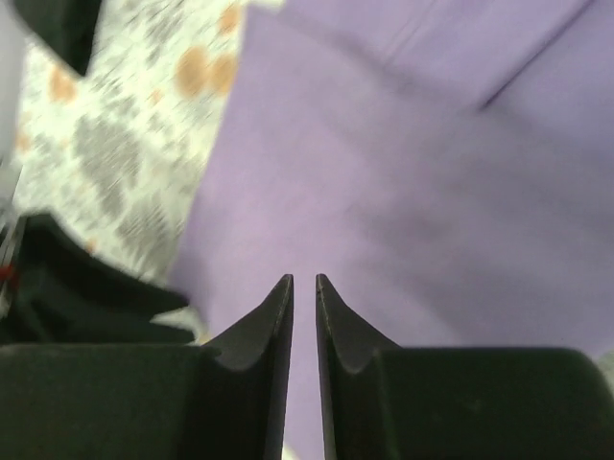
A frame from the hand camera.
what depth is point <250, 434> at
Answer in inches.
2.4 in.
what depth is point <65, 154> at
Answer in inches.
18.3 in.
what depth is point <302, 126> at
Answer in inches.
9.3 in.
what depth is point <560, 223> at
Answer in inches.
6.2 in.
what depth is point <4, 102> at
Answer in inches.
22.1 in.
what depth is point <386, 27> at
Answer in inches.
7.8 in.
